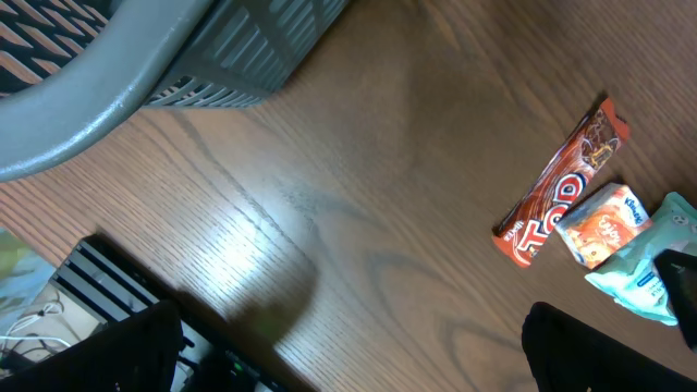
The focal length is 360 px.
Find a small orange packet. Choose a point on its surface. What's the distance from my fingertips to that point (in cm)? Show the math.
Where the fingertips would meet: at (347, 321), depth ≈ 9.5 cm
Small orange packet: at (599, 228), depth ≈ 33.4 cm
Forward = object depth - fingertip depth = 33.4 - 9.5 = 23.9 cm
Right of the fingertips ≈ 23.8 cm
Down from the fingertips ≈ -0.4 cm
Total distance = sqrt(forward^2 + right^2 + down^2) = sqrt(23.9^2 + 23.8^2 + (-0.4)^2) = 33.7 cm
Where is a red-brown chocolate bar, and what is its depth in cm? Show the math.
Pixel: (599, 136)
Edges: (506, 254), (616, 115)
Size in the image = sqrt((616 - 506)^2 + (254 - 115)^2) = 177 px
Real size ≈ 17.1 cm
Depth = focal length * real size / size in the image = 360 * 17.1 / 177 = 34.8 cm
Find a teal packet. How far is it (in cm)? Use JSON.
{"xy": [625, 278], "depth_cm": 34.0}
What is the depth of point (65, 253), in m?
0.373
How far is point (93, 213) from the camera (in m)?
0.368
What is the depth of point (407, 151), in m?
0.359
